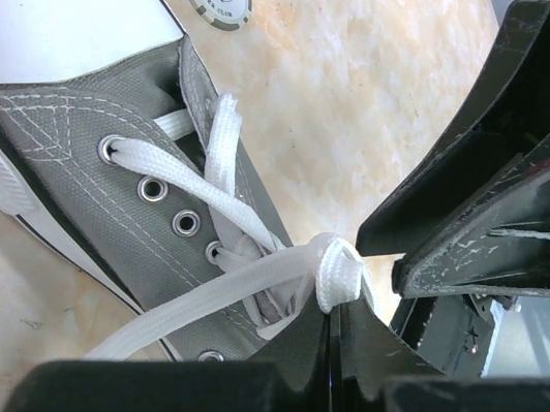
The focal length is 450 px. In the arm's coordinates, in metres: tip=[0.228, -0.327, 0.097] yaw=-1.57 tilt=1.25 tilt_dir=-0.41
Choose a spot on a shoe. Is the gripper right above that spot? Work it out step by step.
Shoe: at (91, 127)
Where the gripper would land: (196, 295)
Error right in the image ≈ -0.069 m
Error up in the image ≈ 0.045 m
Image right, in the arm's axes = (cos(yaw), sin(yaw)) = (cos(-1.57), sin(-1.57)) = (0.001, -1.000)
Image up, in the arm's axes = (-sin(yaw), cos(yaw)) = (1.000, 0.001)
Move = error right × image right + error up × image up = -0.069 × (0.001, -1.000) + 0.045 × (1.000, 0.001) = (0.045, 0.069) m
Target = tip + move = (0.228, -0.327) + (0.045, 0.069) = (0.273, -0.258) m
Length of the move = √(0.045² + 0.069²) = 0.082 m
Lined up (within 0.02 m)? 0.082 ≥ 0.02, so no
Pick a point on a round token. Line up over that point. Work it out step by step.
Round token: at (219, 11)
Where the gripper would land: (196, 295)
Error right in the image ≈ -0.004 m
Error up in the image ≈ 0.139 m
Image right, in the arm's axes = (cos(yaw), sin(yaw)) = (cos(-1.57), sin(-1.57)) = (0.001, -1.000)
Image up, in the arm's axes = (-sin(yaw), cos(yaw)) = (1.000, 0.001)
Move = error right × image right + error up × image up = -0.004 × (0.001, -1.000) + 0.139 × (1.000, 0.001) = (0.139, 0.004) m
Target = tip + move = (0.228, -0.327) + (0.139, 0.004) = (0.367, -0.323) m
Length of the move = √(0.139² + 0.004²) = 0.139 m
Lined up to begin with (within 0.02 m)? 0.139 ≥ 0.02, so no
